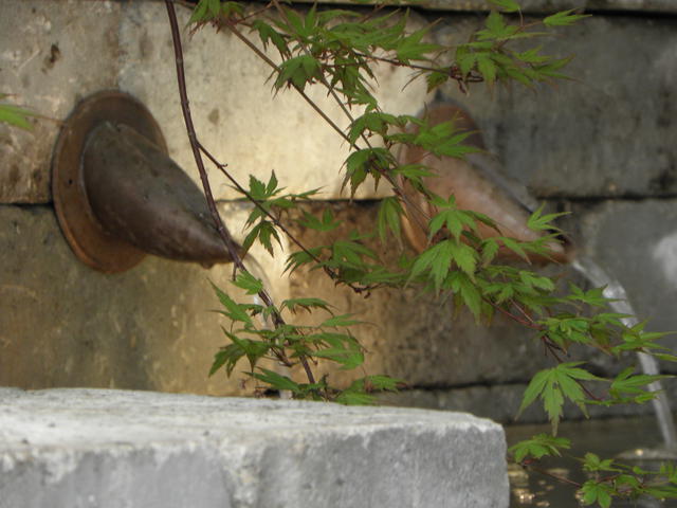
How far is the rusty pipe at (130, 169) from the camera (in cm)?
505.4
